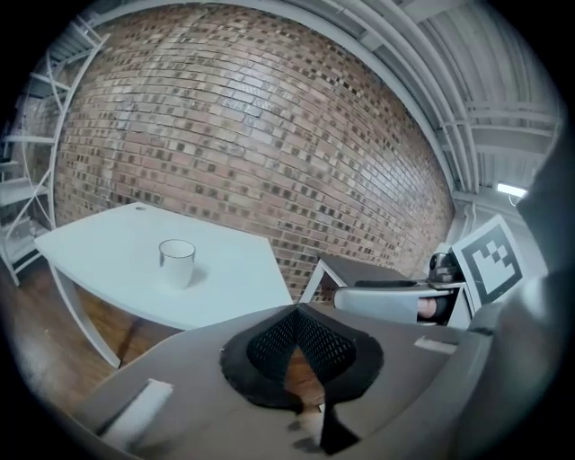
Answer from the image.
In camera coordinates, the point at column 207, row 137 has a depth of 0.542 m.
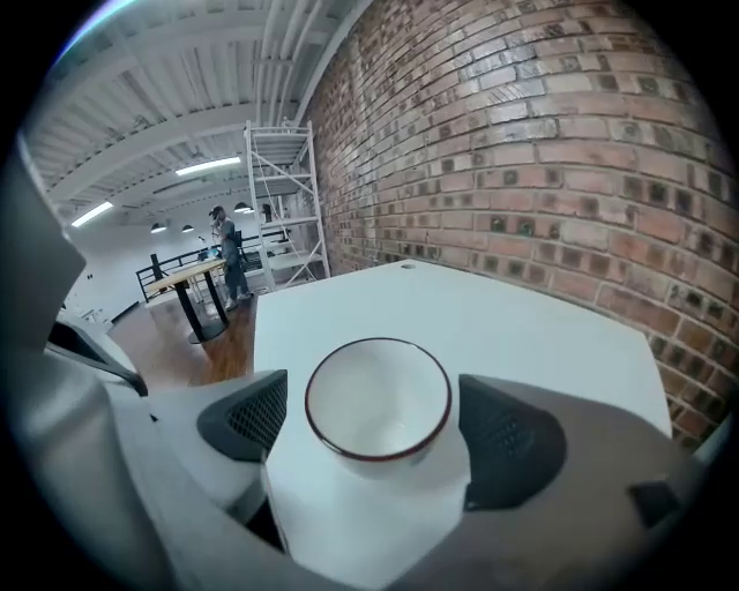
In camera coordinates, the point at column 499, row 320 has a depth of 0.273 m.
